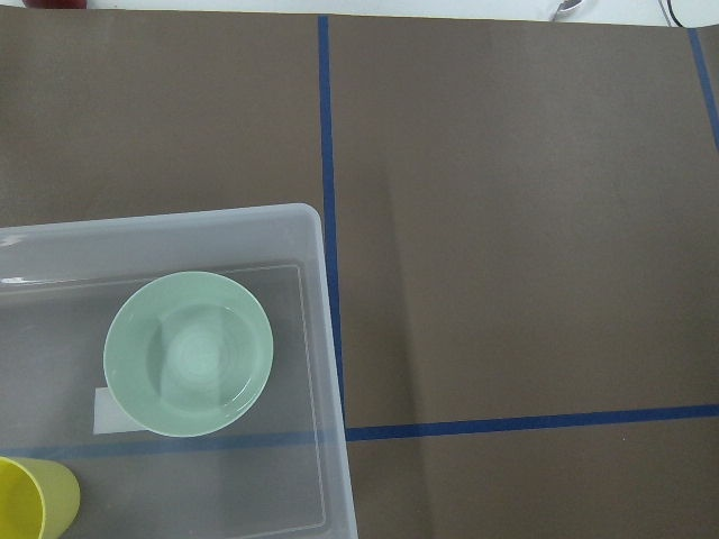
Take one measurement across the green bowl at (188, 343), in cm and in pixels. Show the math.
True size ≈ 12.2 cm
Edge pixels: (188, 272), (188, 436)
Size in pixels = 436 - 272 = 164 px
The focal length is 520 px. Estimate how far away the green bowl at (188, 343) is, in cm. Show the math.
Depth = focal length * true size / size in pixels = 520 * 12.2 / 164 = 38.7 cm
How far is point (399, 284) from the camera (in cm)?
45.6
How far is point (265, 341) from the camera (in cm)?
41.1
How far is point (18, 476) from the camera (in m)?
0.377
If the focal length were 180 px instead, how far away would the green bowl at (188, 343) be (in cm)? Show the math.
Depth = focal length * true size / size in pixels = 180 * 12.2 / 164 = 13.4 cm
